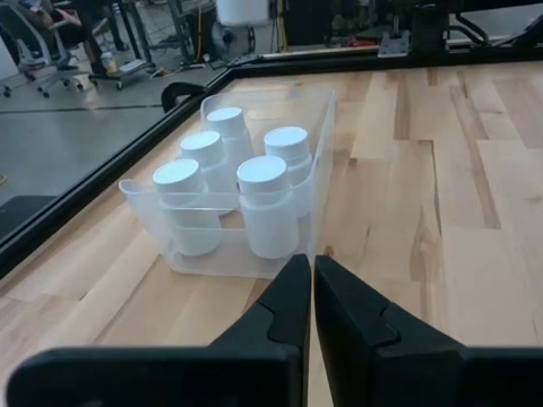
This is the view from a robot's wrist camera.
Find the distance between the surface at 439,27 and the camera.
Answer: 59.2 cm
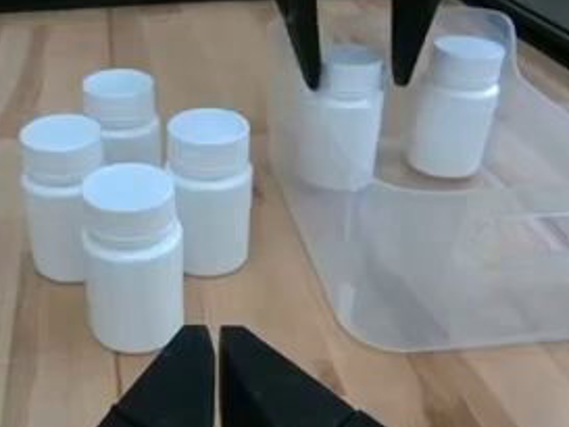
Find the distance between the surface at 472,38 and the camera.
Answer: 38.9 cm
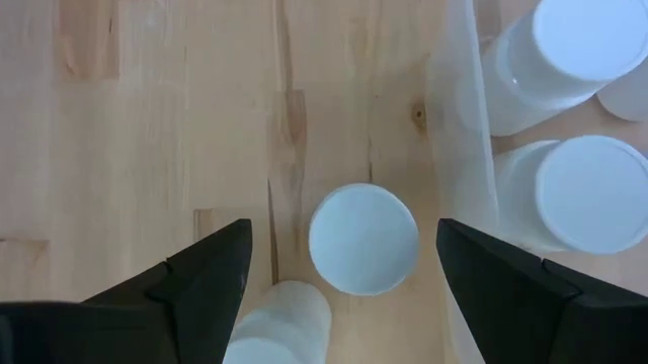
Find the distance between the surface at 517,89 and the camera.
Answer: 12.1 cm
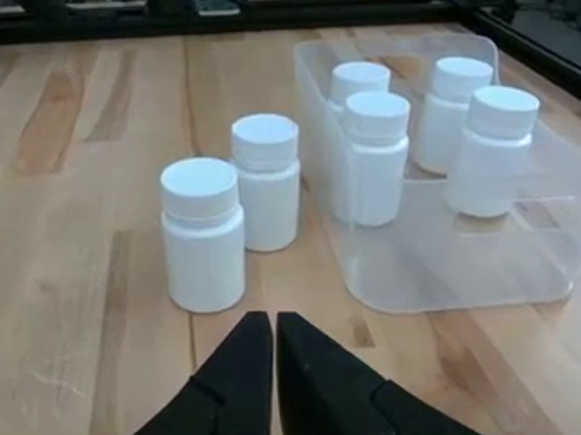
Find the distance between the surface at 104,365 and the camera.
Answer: 24.2 cm
